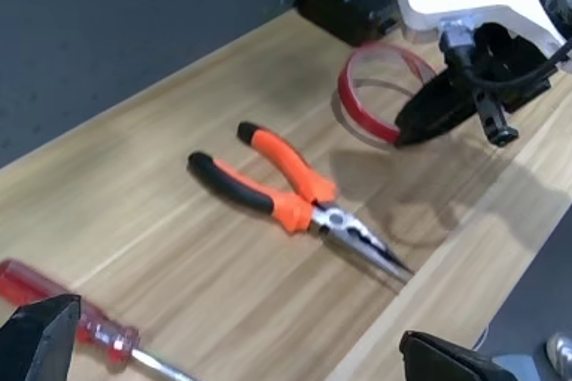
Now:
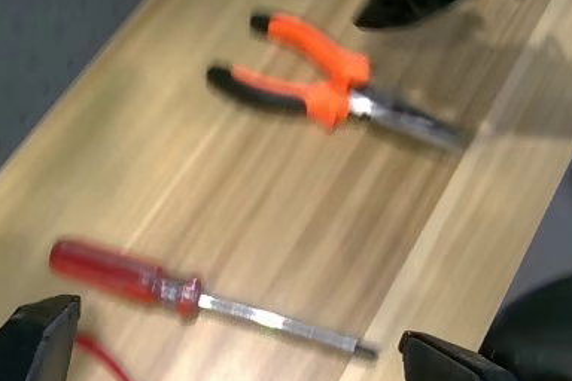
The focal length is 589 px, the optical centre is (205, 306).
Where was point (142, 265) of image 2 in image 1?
[83, 306]
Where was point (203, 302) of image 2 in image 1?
[136, 354]
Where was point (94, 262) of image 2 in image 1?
[36, 291]
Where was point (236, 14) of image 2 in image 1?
[225, 121]
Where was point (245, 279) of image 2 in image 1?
[179, 345]
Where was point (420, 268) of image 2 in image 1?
[350, 374]
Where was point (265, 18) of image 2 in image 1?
[254, 126]
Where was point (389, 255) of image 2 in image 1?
[323, 355]
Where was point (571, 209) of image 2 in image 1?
out of view
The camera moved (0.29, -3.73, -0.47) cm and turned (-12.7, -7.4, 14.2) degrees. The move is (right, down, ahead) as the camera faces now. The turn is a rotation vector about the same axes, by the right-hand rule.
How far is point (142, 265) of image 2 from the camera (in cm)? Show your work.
Same point in image 1: (83, 306)
Lens distortion: small
Corrected for the turn = (83, 306) rotated by (12.7, 7.4, -14.2) degrees = (146, 197)
Shift in y = 197 - 265 = -68 px
Pixels from centre = 197 - 306 = -109 px
Depth = (focal length · move down - pixels from centre · move ahead) / shift = (589 · (-3.73) - (-109) · (-0.47)) / (-68) = (-2196.97 - 51.23) / (-68) = -2248.2 / (-68) = 33.1 cm
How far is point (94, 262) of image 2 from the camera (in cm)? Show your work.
Same point in image 1: (36, 291)
Lens distortion: small
Corrected for the turn = (36, 291) rotated by (12.7, 7.4, -14.2) degrees = (98, 194)
Shift in y = 194 - 262 = -68 px
Pixels from centre = 194 - 306 = -112 px
Depth = (focal length · move down - pixels from centre · move ahead) / shift = (589 · (-3.73) - (-112) · (-0.47)) / (-68) = (-2196.97 - 52.64) / (-68) = -2249.61 / (-68) = 33.1 cm
